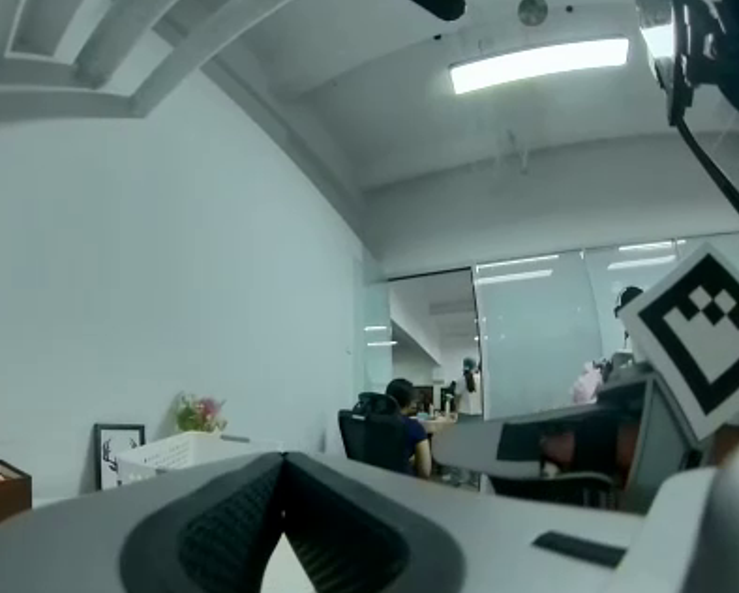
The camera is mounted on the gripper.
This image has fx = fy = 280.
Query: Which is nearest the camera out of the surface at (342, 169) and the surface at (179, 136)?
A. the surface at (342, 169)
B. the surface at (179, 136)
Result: B
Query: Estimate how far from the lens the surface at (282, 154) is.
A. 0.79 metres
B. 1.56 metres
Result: B
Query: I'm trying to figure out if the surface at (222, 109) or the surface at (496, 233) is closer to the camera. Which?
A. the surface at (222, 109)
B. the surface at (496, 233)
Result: A
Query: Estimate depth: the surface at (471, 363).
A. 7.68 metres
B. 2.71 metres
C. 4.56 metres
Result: B
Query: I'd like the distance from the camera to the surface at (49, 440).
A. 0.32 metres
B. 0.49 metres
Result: A
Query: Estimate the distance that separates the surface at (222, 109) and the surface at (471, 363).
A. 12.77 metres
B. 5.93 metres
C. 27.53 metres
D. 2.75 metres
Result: D
